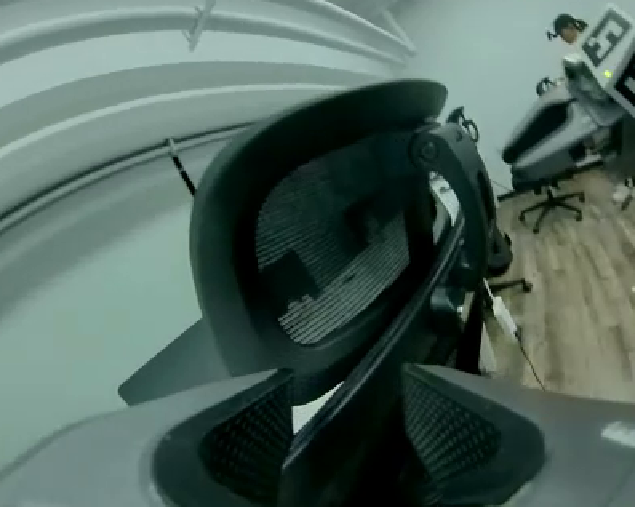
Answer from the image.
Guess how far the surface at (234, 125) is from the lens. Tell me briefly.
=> Roughly 49.3 in from the viewpoint.
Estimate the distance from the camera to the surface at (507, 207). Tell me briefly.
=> Close to 83.9 in.
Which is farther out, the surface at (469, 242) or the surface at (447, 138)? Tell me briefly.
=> The surface at (469, 242) sits farther back.
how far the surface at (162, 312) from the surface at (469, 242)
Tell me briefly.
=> Roughly 41.6 in in a straight line.
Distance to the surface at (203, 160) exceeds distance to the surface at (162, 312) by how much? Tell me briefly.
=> The surface at (203, 160) is 10.2 in farther back.
